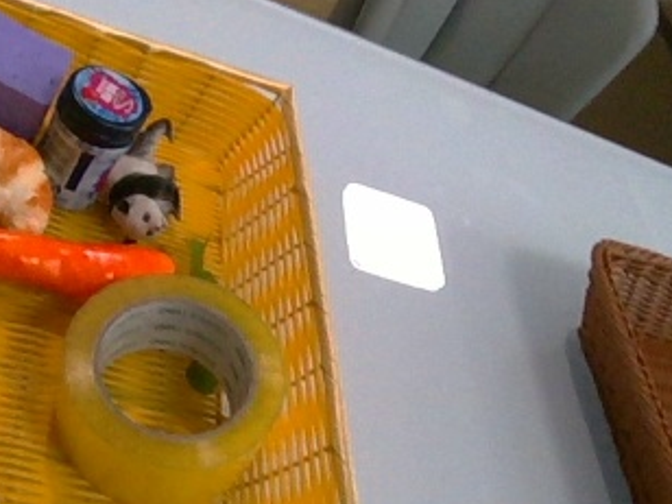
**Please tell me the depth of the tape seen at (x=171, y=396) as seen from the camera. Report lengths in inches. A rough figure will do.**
18 inches

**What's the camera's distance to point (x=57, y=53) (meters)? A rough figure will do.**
0.50 meters

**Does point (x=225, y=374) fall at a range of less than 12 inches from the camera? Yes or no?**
No

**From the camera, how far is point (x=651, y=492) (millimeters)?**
593 millimeters

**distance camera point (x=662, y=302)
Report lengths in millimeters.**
742 millimeters

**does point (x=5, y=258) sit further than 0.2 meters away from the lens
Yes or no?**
Yes

